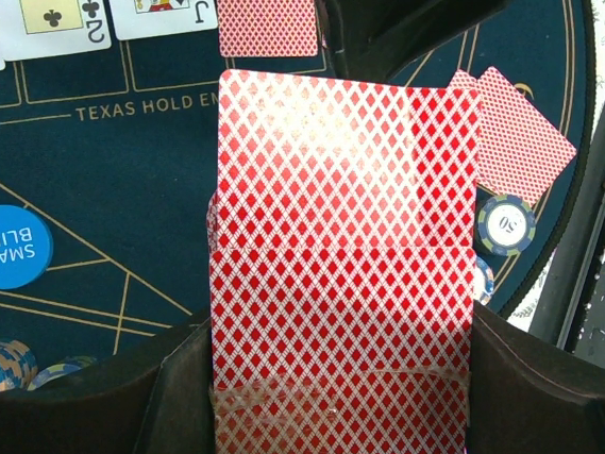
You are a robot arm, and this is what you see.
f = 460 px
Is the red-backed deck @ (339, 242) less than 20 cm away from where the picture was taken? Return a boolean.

true

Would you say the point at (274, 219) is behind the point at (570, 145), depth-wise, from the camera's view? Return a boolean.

false

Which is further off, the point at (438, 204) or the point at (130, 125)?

point at (130, 125)

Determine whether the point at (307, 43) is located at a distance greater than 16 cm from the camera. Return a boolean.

true

